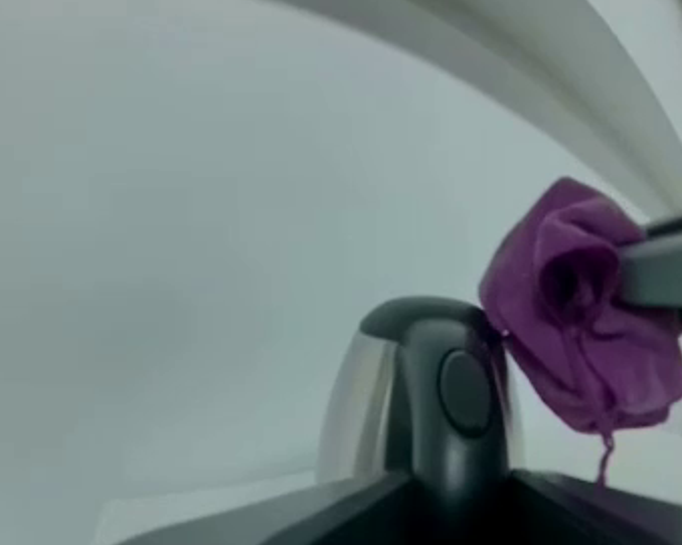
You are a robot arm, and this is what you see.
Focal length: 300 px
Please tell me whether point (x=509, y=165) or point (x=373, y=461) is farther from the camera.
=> Point (x=509, y=165) is farther.
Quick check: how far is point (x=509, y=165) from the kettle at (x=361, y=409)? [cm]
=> The distance is about 44.3 cm.
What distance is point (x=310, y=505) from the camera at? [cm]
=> Depth: 6.3 cm.
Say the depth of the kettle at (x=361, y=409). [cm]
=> It's roughly 10.1 cm from the lens.
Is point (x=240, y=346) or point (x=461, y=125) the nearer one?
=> Point (x=240, y=346) is closest.
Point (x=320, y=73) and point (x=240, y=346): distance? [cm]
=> Estimated: 29.3 cm.
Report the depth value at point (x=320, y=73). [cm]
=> The depth is 32.0 cm.
